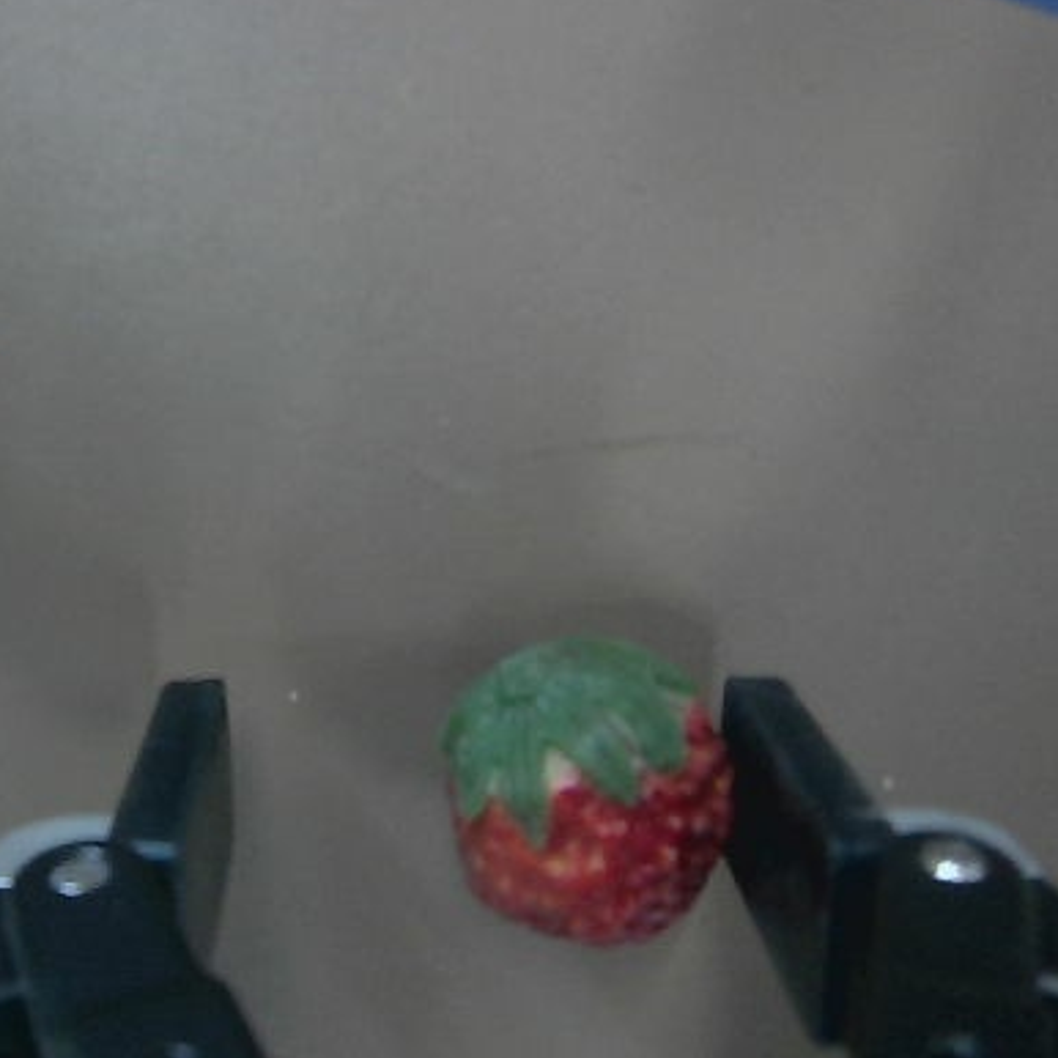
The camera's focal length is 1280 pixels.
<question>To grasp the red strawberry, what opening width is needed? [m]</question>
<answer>0.030 m.</answer>
